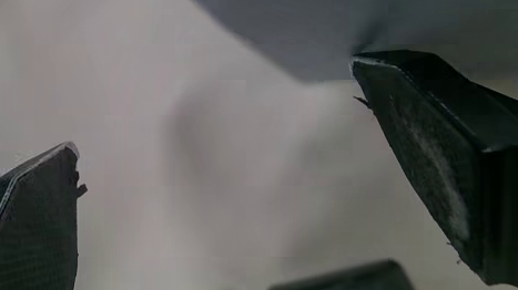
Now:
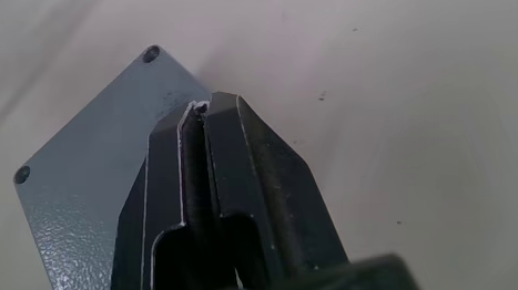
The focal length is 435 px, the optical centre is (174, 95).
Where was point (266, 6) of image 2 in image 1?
out of view
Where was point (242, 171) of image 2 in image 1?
on the gripper
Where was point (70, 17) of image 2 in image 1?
out of view
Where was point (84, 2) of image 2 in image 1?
out of view
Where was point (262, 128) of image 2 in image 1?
on the gripper
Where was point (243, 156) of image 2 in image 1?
on the gripper
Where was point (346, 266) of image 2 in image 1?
on the gripper
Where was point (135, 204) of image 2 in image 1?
on the gripper
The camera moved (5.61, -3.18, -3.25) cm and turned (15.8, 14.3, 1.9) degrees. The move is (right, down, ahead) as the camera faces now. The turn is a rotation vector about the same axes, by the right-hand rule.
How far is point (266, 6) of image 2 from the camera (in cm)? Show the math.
In image 1: out of view, so can't triangulate
Depth ≈ 20.8 cm
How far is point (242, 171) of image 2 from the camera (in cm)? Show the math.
In image 1: it moves with the camera, so can't triangulate
Depth ≈ 6.7 cm
